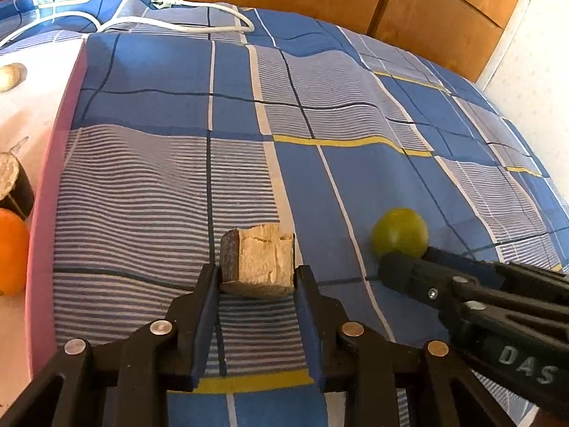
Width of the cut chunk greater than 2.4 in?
No

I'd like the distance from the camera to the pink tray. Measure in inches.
4 in

